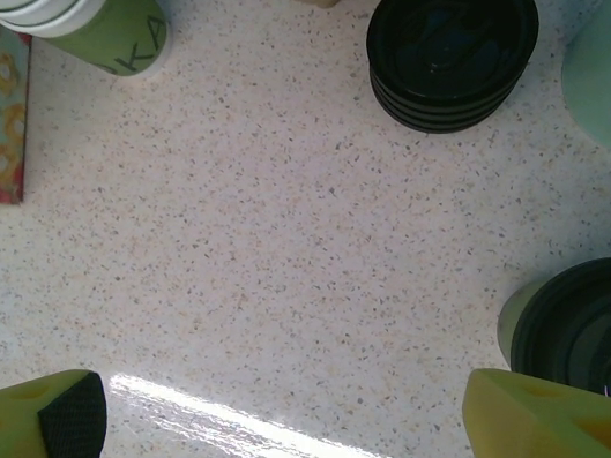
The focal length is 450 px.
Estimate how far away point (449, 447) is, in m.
0.285
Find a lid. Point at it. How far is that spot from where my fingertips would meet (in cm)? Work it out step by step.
Where the fingertips would meet: pixel (281, 391), depth ≈ 9.3 cm
Lid: pixel (453, 31), depth ≈ 26.5 cm
Forward = object depth - fingertip depth = 26.5 - 9.3 = 17.2 cm
Right of the fingertips ≈ 10.4 cm
Down from the fingertips ≈ -14.8 cm
Straight-line distance = √(forward² + right² + down²) = √(17.2² + 10.4² + (-14.8)²) = 25.0 cm
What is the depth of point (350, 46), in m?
0.324
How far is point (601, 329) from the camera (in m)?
0.165
